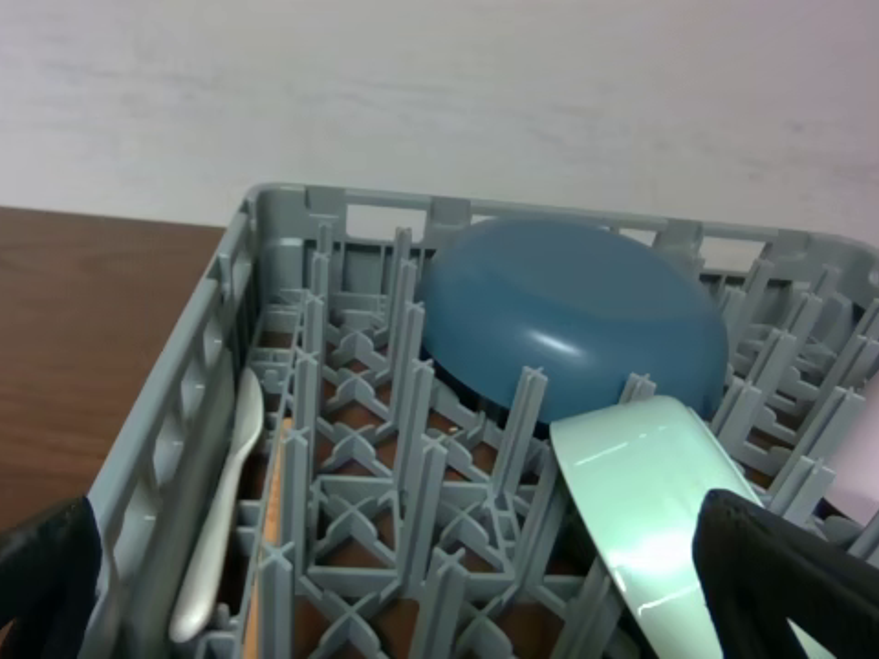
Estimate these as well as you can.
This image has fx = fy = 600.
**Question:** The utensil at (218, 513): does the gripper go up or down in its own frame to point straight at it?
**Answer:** down

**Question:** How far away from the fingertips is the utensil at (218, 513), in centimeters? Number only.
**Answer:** 19.7

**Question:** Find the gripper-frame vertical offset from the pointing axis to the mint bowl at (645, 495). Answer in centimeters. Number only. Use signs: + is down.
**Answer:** 5.9

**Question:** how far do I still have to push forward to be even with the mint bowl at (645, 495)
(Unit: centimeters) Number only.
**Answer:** 8.2

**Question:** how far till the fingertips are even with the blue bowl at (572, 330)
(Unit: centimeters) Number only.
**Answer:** 21.9

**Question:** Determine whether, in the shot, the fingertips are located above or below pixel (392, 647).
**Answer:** above

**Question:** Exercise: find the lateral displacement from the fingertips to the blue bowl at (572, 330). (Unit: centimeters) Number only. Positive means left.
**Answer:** -9.5

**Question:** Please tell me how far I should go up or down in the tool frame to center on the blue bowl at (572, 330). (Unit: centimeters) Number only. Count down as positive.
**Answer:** 6.3

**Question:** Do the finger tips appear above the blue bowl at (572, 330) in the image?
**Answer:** no

